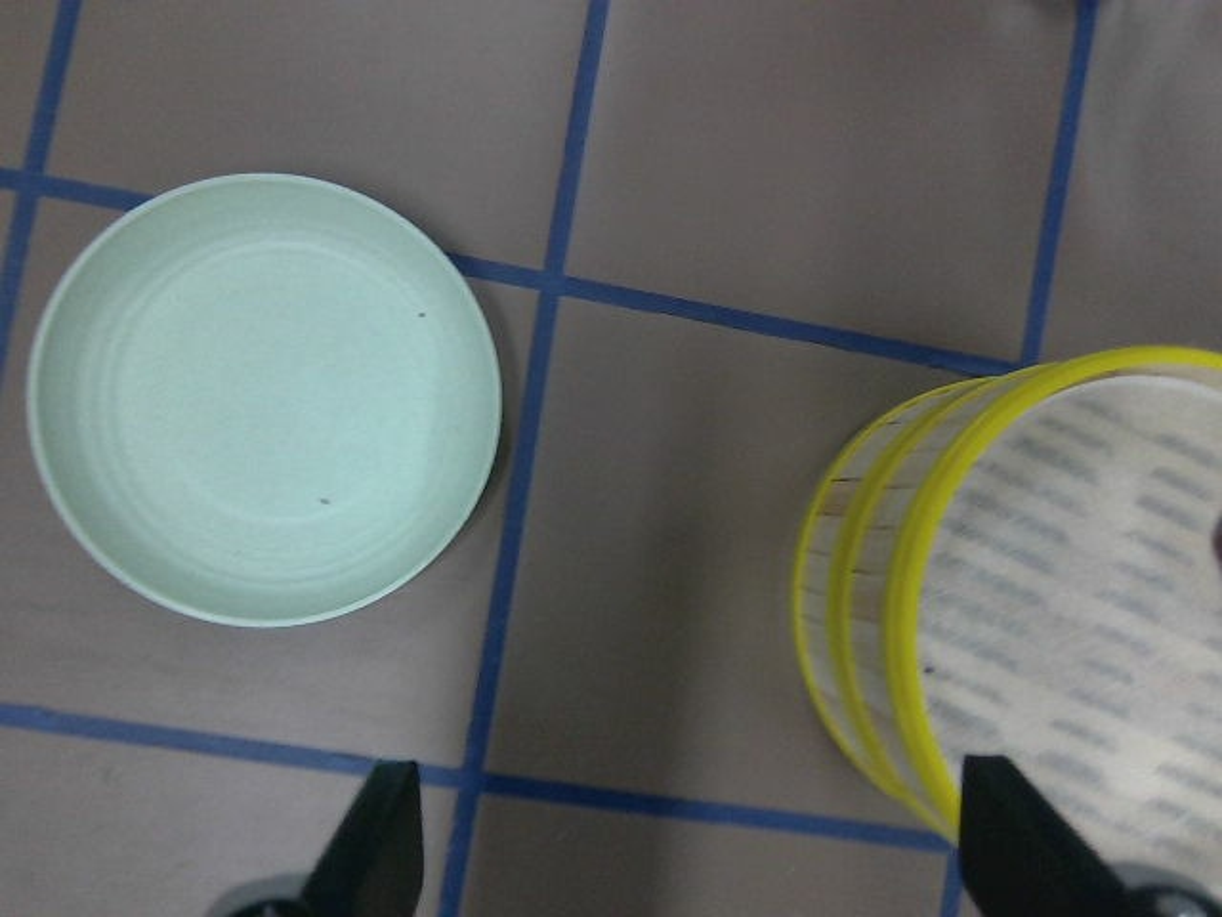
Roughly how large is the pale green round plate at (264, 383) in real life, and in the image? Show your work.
Real size ≈ 20.1 cm
Edges: (29, 400), (499, 400)
Size in the image = 499 - 29 = 470 px
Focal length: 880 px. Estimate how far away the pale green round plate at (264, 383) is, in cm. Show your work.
Distance from the camera = focal length * real size / size in the image = 880 * 20.1 / 470 = 37.6 cm
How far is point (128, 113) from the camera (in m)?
0.408
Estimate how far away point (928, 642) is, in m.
0.352
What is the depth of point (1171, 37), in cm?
47.1
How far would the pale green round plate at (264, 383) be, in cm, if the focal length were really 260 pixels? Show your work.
Distance from the camera = focal length * real size / size in the image = 260 * 20.1 / 470 = 11.1 cm
